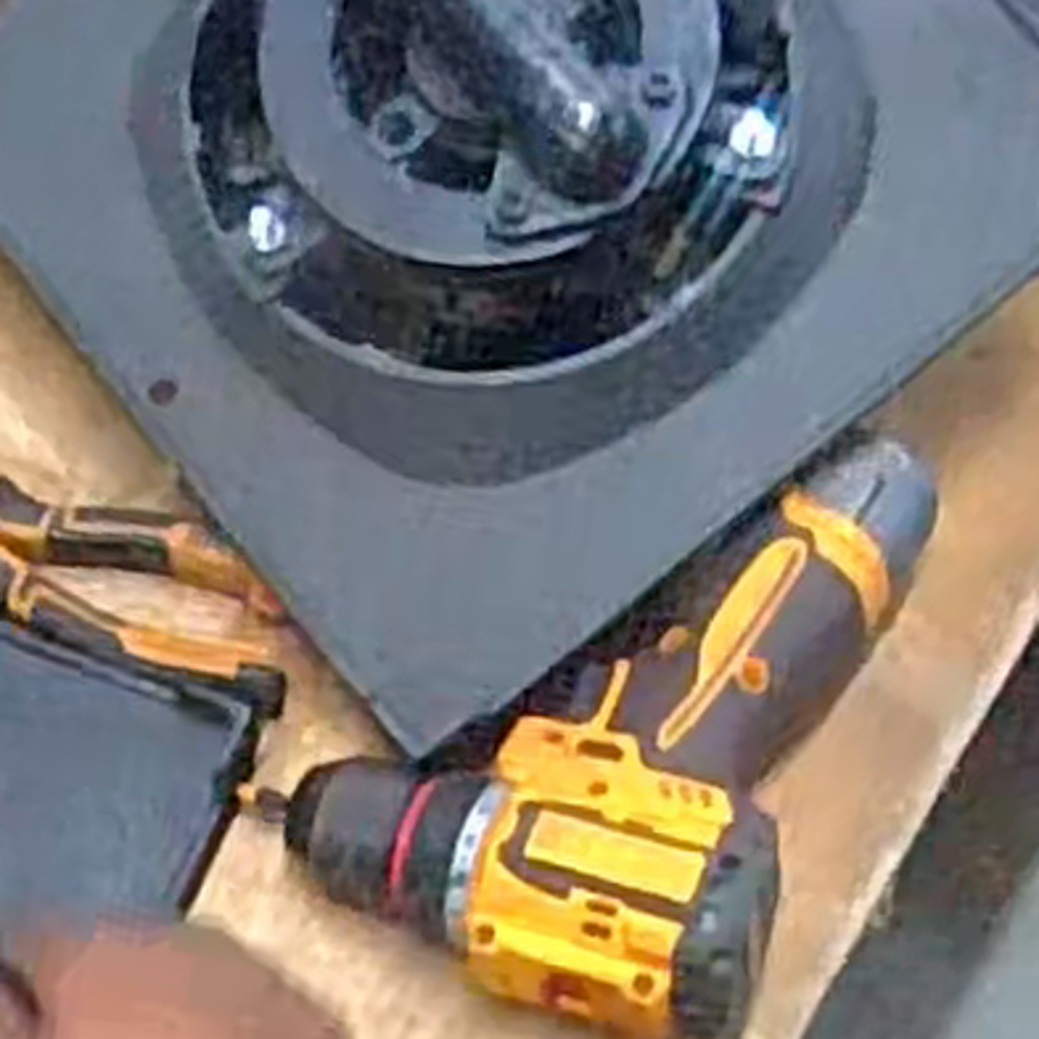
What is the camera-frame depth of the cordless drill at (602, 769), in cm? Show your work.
Opposite edges: (302, 871), (937, 488)
True span across the view ≈ 22.7 cm
Span in the image = √((937 - 302)² + (871 - 488)²) = 742 px
Focal length ≈ 1890 px
Distance from the camera = focal length · true span / span in the image = 1890 · 22.7 / 742 = 57.8 cm
